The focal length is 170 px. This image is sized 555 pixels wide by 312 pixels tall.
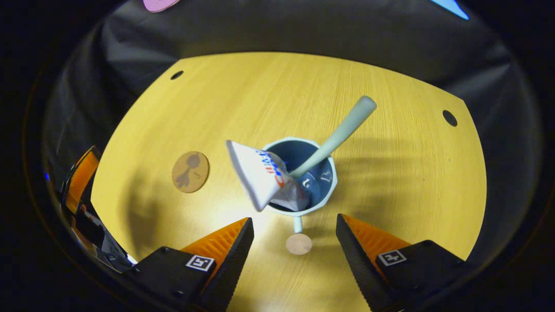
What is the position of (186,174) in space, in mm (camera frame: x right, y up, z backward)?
(-165, -38, -265)

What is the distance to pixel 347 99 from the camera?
0.974ft

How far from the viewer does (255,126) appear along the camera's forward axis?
0.29m

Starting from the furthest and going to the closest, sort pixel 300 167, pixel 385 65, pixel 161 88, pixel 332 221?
pixel 161 88, pixel 385 65, pixel 332 221, pixel 300 167

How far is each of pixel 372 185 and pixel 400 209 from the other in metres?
0.07

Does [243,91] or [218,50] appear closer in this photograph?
[243,91]

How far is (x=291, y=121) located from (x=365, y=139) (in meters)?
0.14

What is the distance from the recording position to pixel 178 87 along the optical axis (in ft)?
1.34

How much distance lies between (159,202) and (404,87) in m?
0.64

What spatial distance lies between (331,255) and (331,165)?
150 millimetres

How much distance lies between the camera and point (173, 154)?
29.0 centimetres

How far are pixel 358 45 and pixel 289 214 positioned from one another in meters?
0.47

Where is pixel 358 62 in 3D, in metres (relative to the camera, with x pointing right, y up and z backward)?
(0.228, 0.306, -0.363)

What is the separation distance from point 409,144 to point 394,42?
0.32 meters

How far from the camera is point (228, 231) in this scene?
119 mm

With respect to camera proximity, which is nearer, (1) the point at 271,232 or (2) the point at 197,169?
(1) the point at 271,232

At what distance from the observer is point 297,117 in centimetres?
29.1

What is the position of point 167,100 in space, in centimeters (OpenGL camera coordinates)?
(-33.2, 17.7, -38.4)

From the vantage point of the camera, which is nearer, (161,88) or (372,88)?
(372,88)

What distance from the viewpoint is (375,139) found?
0.25 m

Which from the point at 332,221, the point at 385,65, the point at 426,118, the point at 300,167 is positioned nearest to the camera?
the point at 300,167

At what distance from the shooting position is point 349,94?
0.30 meters

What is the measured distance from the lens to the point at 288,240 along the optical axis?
11.5cm
